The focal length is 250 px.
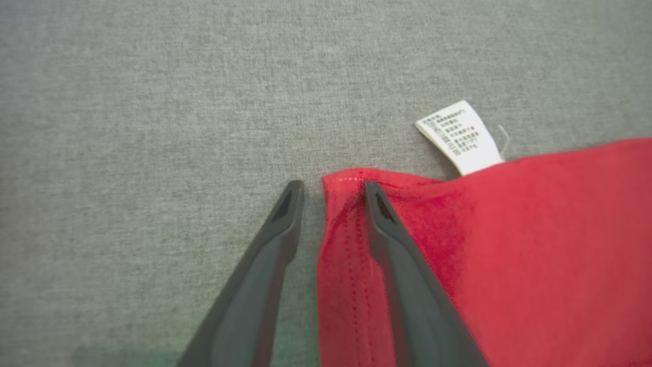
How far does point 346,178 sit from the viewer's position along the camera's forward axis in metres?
0.097

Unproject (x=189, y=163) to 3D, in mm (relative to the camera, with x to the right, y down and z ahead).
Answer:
(-51, -5, 93)

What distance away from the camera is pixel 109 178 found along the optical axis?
90 mm

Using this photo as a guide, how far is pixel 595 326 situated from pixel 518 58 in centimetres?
12.3

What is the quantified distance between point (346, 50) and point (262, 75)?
3.8 cm

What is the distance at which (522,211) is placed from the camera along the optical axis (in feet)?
0.337

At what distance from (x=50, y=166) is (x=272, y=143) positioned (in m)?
0.084

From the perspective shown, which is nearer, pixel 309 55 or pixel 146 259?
pixel 146 259

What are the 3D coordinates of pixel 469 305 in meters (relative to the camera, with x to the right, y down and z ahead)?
(0.055, 0.050, 0.093)

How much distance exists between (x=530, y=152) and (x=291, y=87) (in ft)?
0.353

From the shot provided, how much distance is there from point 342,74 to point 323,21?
28 mm

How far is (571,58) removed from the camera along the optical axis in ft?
0.397

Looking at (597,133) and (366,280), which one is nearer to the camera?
(366,280)

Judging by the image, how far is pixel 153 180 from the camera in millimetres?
91

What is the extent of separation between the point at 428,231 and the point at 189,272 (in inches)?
3.54

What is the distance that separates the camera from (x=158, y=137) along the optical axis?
94 millimetres

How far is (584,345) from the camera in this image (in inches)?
3.70

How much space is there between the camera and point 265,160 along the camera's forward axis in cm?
9.5

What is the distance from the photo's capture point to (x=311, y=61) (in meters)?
0.106

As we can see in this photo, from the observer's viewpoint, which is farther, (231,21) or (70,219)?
(231,21)

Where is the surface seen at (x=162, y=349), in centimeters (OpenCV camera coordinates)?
(-5.5, 5.9, 8.1)
